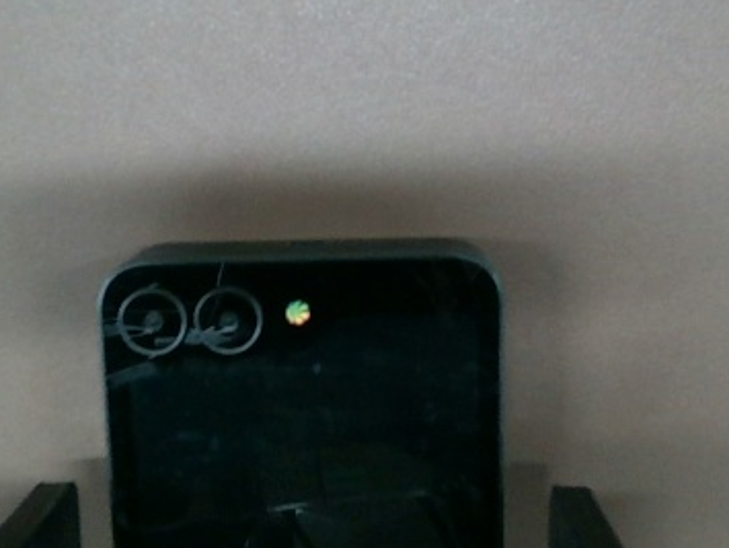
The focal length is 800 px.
How far does the surface at column 403, row 132 lie from the point of view of this shot?
Answer: 5.7 in
Give the depth of the surface at column 272, row 187 relative to the camera.
Answer: 5.8 in
Camera distance of the surface at column 113, row 200?
Answer: 5.8 in
